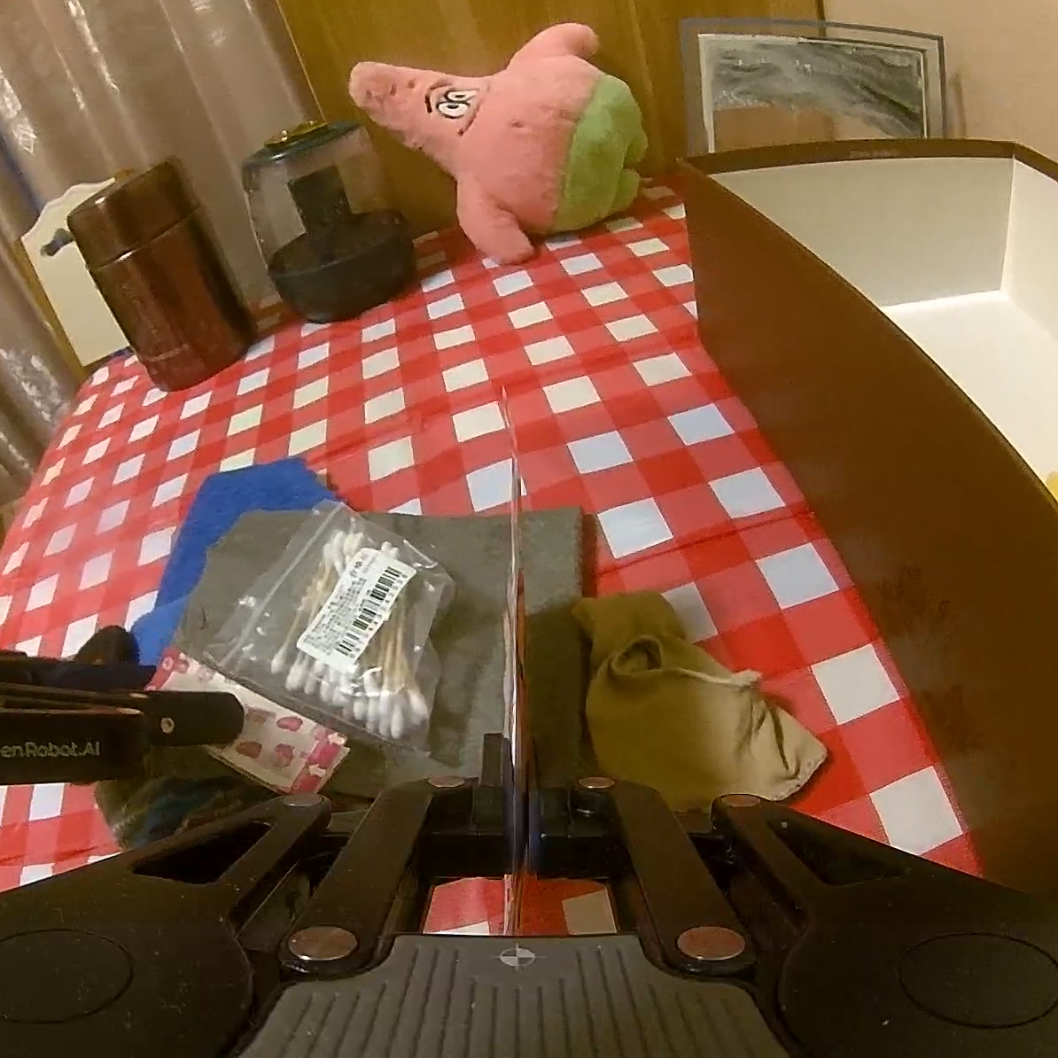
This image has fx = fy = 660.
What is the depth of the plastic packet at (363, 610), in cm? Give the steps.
Actual size ≈ 7.8 cm
Opposite edges: (306, 713), (403, 539)
Size in the image = √((403 - 306)² + (713 - 539)²) = 199 px
Distance = focal length · actual size / size in the image = 660 · 7.8 / 199 = 25.9 cm
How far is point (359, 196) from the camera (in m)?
0.441
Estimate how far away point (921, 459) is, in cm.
16.0
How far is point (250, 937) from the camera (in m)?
0.059
